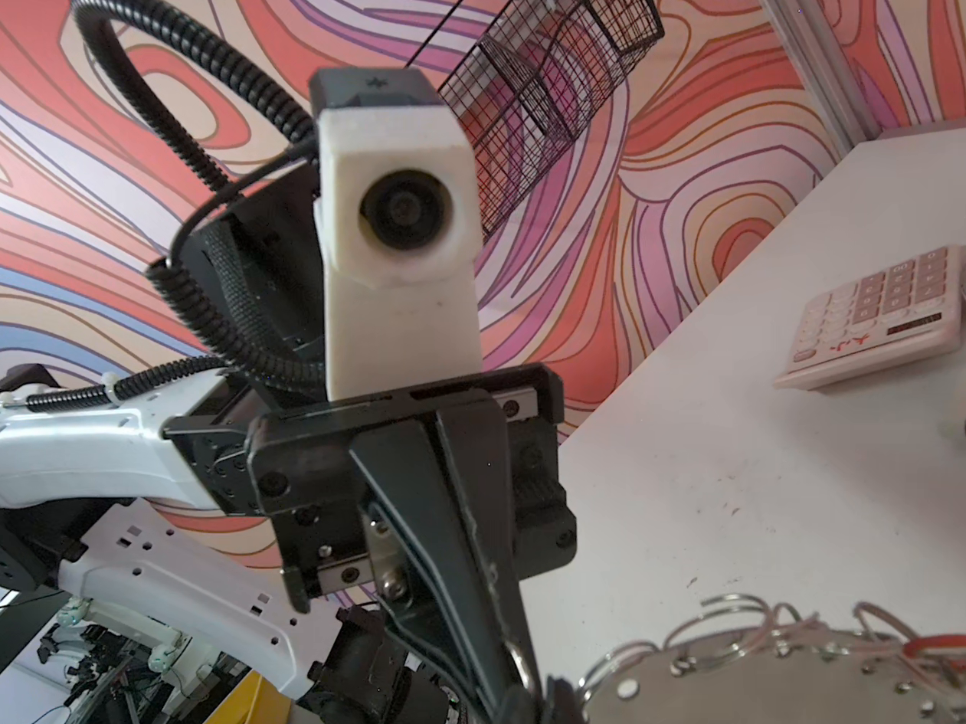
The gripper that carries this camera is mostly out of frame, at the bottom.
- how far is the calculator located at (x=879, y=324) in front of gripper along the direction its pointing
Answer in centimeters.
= 31.6
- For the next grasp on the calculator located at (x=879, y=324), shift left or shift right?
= right
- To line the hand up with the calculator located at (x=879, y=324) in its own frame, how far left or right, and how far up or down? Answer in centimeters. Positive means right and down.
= 27.2, 3.1
